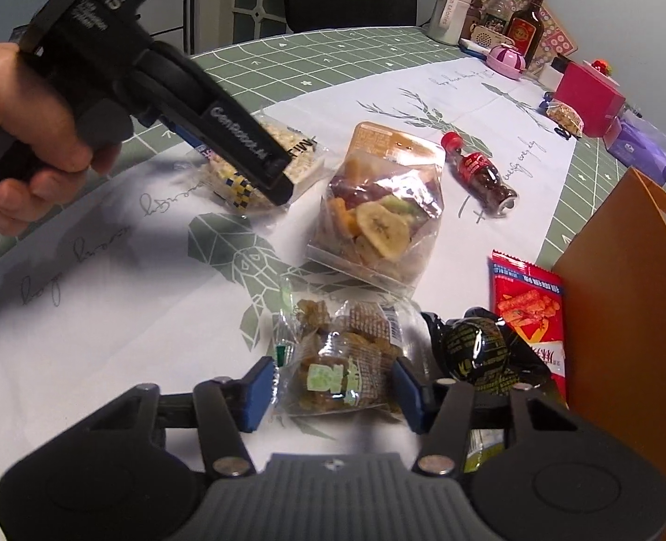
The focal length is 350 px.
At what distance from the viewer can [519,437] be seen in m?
0.060

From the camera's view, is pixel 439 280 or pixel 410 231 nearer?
pixel 410 231

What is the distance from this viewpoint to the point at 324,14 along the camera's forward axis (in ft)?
2.067

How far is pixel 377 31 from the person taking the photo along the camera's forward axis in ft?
2.133

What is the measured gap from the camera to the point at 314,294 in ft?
0.672

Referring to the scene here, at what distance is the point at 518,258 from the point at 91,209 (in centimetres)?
34.1

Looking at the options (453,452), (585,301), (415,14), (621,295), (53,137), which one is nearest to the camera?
(453,452)

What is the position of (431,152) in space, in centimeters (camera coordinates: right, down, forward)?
(7.2, -8.7, 24.1)

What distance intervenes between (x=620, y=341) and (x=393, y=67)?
1.661 feet

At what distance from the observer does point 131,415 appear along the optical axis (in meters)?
0.073

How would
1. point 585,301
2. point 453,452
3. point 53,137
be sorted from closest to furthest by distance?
point 453,452 < point 53,137 < point 585,301

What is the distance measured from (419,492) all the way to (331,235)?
151 mm

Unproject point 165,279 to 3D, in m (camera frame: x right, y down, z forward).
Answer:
(-0.101, 0.005, 0.194)

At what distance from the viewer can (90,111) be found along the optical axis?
11.5cm

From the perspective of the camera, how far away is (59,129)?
0.342ft

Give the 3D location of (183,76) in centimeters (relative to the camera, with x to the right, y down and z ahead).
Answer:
(-5.7, -7.5, 11.0)

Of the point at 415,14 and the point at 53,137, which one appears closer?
the point at 53,137

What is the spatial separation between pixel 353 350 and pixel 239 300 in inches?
3.33

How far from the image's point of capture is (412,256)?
188 millimetres

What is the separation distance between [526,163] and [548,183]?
0.037 m

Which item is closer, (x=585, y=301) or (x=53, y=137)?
(x=53, y=137)

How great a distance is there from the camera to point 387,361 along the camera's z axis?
13.9 centimetres

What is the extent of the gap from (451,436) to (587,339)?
6.97 inches
